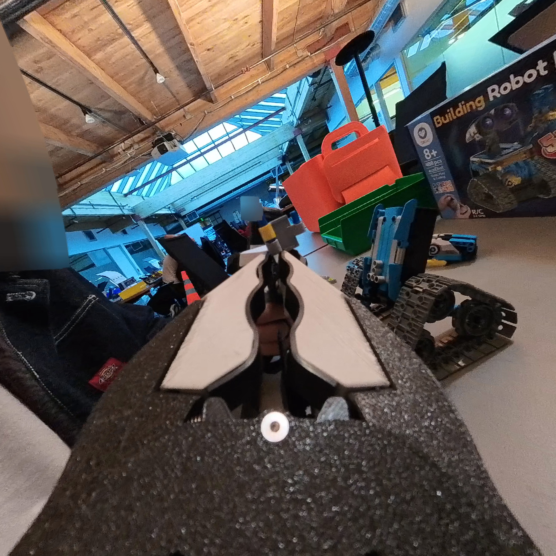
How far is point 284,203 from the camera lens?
292.4 cm

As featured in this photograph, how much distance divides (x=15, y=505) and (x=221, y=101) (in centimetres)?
590.3

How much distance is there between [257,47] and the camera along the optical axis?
4193mm

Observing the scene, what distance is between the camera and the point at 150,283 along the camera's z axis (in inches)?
137.93

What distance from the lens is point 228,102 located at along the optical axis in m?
4.726

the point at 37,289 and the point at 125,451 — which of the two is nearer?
the point at 125,451

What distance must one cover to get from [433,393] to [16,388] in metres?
0.329

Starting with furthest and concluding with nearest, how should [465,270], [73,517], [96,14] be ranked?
[96,14] → [465,270] → [73,517]

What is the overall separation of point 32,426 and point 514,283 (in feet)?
1.715

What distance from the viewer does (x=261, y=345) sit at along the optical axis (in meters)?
0.257

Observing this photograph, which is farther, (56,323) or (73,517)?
(56,323)

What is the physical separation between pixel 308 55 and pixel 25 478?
6312 millimetres

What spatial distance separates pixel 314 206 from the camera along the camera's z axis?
871 millimetres

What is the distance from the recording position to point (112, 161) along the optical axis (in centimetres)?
471.4

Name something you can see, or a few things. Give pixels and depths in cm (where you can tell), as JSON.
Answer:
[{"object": "kit box", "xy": [496, 150], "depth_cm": 36.5}, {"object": "orange bin", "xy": [346, 171], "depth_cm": 73.0}, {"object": "grey-tracked blue vehicle model", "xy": [421, 301], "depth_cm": 20.0}, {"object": "yellow collar", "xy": [266, 233], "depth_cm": 14.8}, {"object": "green bin", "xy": [370, 216]}]

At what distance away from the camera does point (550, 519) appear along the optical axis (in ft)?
0.390

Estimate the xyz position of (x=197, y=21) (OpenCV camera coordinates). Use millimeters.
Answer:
(-1085, -3442, 3128)

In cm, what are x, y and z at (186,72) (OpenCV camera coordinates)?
(-154.3, -348.1, 395.2)
